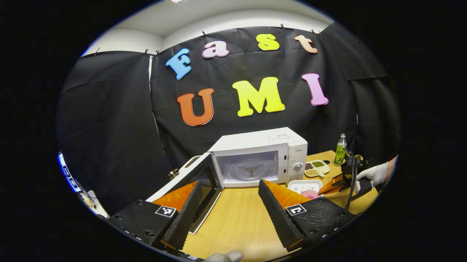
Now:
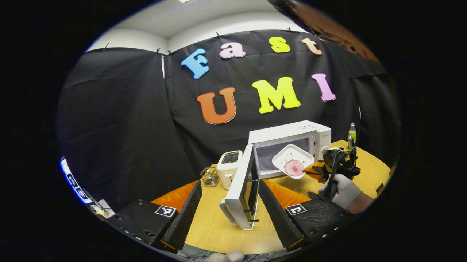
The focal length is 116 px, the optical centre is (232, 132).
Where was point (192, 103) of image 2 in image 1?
[173, 104]
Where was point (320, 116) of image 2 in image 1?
[308, 122]
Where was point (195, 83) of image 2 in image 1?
[177, 83]
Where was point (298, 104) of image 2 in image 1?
[282, 107]
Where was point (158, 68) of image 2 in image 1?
[145, 69]
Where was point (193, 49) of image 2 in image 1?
[179, 49]
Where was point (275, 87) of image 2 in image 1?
[257, 88]
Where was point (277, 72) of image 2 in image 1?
[262, 72]
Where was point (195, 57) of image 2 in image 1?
[179, 57]
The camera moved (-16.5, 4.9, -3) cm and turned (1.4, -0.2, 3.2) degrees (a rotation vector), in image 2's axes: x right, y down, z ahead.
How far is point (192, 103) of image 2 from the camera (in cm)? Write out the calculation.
In image 1: (173, 104)
Lens distortion: too large to triangulate
Estimated depth ~ 84.0 cm
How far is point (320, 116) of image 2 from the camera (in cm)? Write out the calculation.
In image 1: (308, 122)
Lens distortion: too large to triangulate
Estimated depth ~ 71.6 cm
